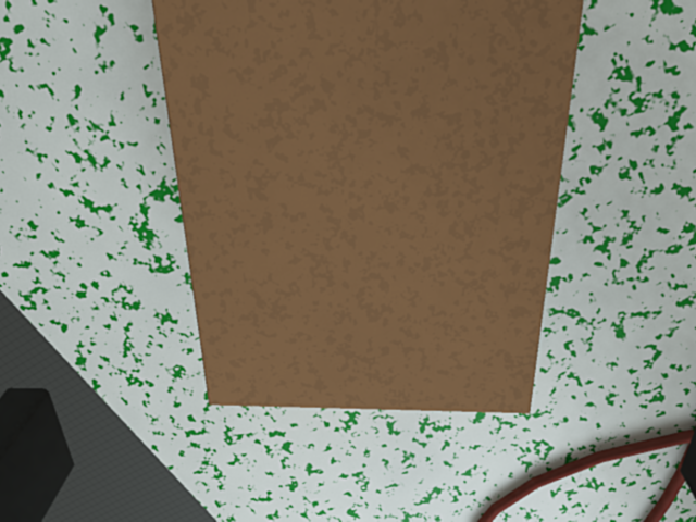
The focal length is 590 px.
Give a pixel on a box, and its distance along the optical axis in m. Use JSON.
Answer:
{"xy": [369, 194], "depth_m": 0.168}

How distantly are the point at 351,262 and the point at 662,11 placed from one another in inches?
5.11

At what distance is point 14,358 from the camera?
109.4 centimetres

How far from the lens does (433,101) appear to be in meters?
0.156

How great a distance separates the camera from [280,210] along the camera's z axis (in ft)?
0.565

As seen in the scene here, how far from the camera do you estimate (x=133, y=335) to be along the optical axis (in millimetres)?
254

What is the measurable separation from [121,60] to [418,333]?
0.453 feet

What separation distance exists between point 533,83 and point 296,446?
192 mm

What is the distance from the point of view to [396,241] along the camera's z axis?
173mm

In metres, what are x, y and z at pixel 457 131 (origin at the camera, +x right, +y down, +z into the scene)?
(0.030, -0.035, 0.158)

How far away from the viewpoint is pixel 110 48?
0.207 meters

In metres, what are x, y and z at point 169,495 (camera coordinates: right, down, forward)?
(-0.356, 0.468, 1.200)

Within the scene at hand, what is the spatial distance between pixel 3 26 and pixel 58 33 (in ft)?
0.061

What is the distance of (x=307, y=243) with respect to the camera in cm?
17.6

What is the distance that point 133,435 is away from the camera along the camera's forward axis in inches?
45.05
